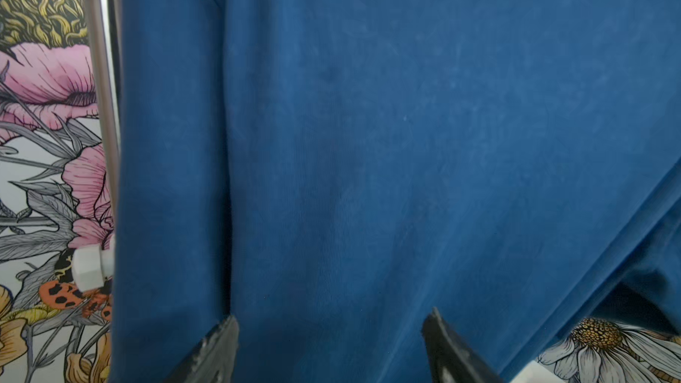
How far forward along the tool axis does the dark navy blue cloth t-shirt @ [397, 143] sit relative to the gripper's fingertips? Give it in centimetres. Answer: Looks like 4.2 centimetres.
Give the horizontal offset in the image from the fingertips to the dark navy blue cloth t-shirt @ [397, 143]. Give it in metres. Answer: Approximately 0.027 metres right.
